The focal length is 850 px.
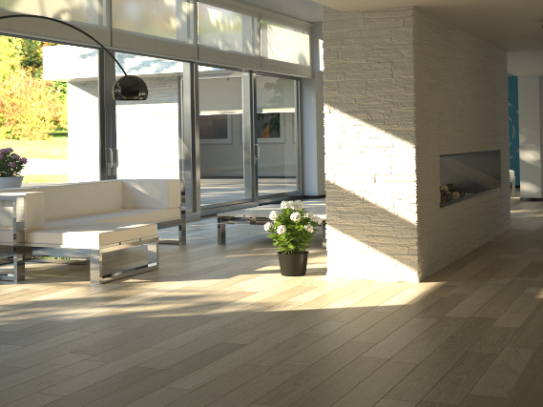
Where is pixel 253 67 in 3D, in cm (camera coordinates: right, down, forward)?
(-27, -203, 1247)

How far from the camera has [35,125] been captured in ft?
27.5

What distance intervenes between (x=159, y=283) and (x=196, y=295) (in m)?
0.58

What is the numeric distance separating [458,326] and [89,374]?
1964 millimetres

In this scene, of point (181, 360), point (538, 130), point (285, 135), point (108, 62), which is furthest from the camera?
point (285, 135)

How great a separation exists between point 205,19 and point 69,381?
8111mm

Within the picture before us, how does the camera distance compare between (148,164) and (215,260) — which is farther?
(148,164)

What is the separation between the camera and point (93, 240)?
20.5 ft

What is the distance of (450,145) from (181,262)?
8.07 ft

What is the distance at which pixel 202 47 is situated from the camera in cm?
1113

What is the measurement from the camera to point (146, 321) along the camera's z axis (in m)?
4.92

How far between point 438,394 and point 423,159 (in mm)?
2903

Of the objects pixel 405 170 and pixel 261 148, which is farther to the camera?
pixel 261 148

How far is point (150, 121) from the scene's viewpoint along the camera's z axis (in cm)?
1019

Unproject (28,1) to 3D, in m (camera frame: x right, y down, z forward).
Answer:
(-2.36, -1.96, 8.13)

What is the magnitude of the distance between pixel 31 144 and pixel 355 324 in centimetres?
476

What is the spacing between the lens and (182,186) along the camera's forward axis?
852cm

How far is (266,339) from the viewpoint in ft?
14.5

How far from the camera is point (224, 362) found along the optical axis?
3.98 meters

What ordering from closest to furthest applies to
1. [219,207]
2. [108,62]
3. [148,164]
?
[108,62] → [148,164] → [219,207]

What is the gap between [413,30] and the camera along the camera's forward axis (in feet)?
19.2

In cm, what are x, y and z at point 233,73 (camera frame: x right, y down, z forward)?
(-56, -189, 1225)

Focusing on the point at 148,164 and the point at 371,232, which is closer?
the point at 371,232
